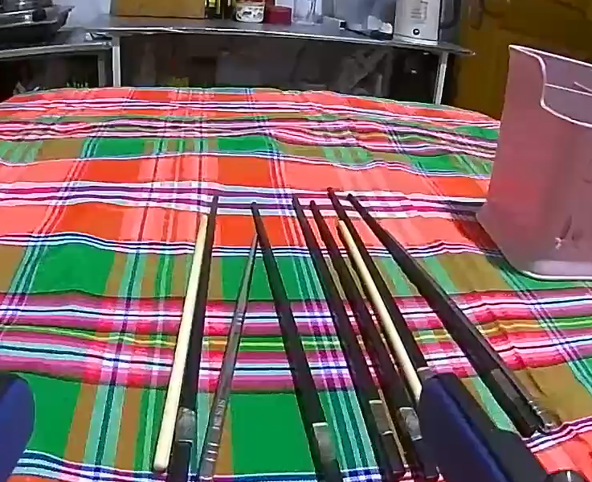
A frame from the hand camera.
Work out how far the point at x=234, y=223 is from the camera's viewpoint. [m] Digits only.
0.324
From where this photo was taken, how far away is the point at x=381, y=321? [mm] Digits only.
252
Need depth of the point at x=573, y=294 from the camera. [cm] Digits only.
29.3
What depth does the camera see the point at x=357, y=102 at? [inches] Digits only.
26.6
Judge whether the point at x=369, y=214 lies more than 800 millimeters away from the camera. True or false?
false
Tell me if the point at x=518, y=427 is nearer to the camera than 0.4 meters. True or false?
true
